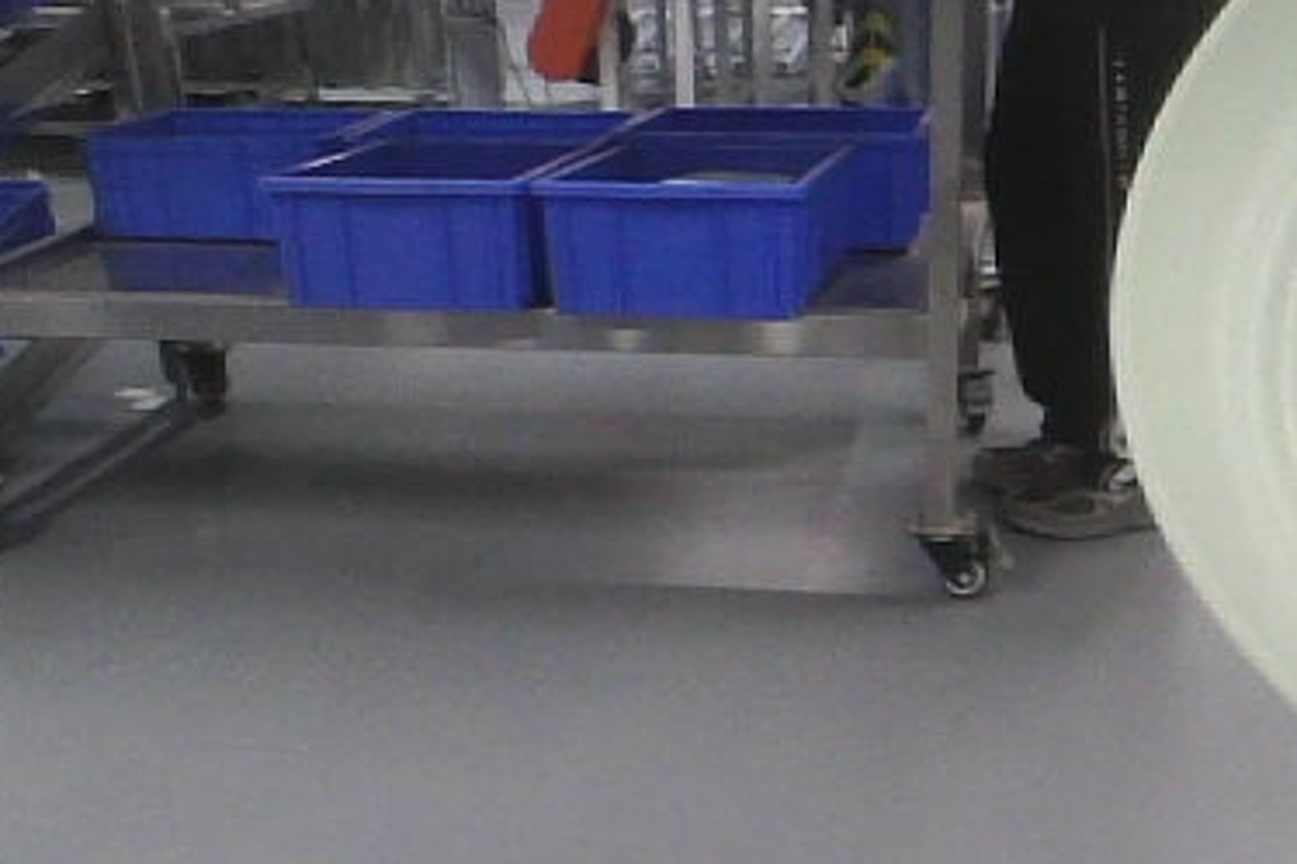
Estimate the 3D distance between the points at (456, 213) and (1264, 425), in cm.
203.6
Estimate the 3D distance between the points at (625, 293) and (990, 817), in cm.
84.3
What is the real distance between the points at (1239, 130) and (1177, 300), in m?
0.04
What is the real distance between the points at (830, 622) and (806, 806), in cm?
44.8
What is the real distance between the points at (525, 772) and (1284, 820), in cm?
83.4
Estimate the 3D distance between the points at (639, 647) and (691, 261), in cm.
49.6
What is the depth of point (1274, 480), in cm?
26.2
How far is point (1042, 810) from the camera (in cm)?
185.1
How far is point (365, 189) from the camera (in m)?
2.17
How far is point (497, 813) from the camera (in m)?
1.87
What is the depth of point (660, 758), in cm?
195.1
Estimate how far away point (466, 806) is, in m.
1.88
